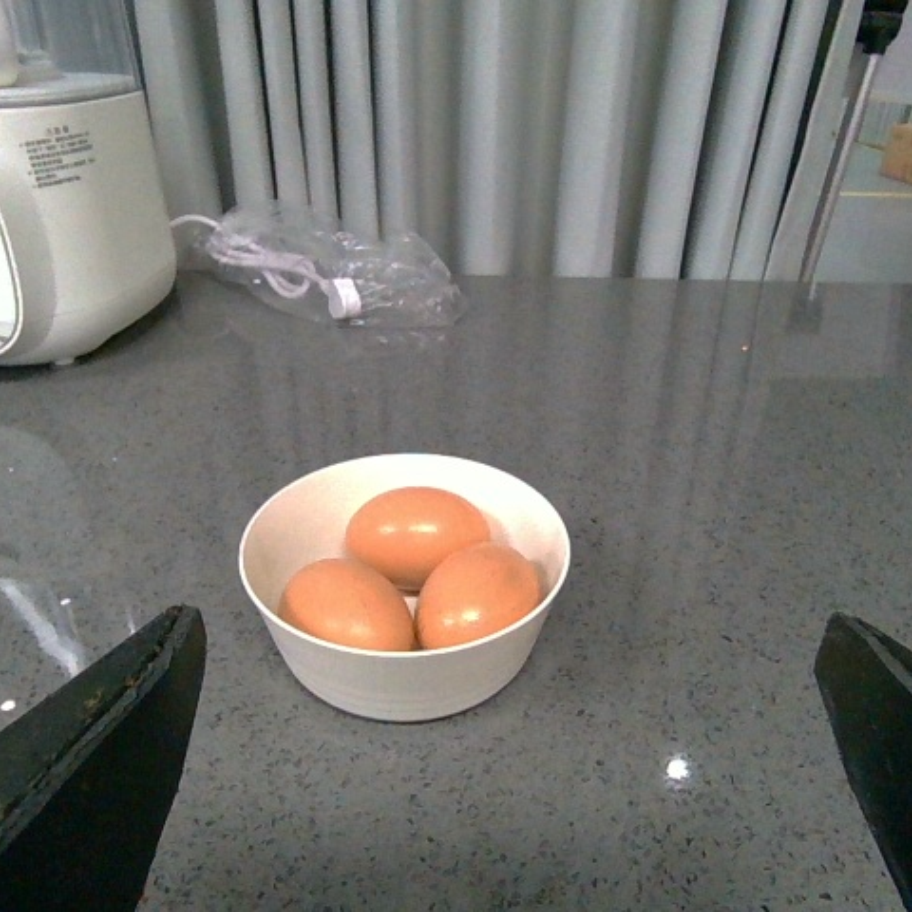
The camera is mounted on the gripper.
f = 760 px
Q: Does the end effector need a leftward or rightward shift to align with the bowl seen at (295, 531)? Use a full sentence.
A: Relative to the gripper, the bowl seen at (295, 531) is on the left.
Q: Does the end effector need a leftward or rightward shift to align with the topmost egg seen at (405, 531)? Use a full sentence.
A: Relative to the gripper, the topmost egg seen at (405, 531) is on the left.
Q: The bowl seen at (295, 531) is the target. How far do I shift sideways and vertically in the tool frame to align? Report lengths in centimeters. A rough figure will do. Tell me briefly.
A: The gripper should go 6cm left and 10cm down.
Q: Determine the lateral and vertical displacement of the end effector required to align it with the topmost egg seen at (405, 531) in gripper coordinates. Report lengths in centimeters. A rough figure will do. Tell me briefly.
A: Move 2cm left and 10cm down.
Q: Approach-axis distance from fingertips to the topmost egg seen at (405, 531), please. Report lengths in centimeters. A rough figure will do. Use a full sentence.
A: The axial distance from the jaws to the topmost egg seen at (405, 531) is 16cm.
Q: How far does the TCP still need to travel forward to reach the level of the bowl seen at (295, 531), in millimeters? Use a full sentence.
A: In the pointing direction, the distance still to close between the jaws and the bowl seen at (295, 531) is 168mm.
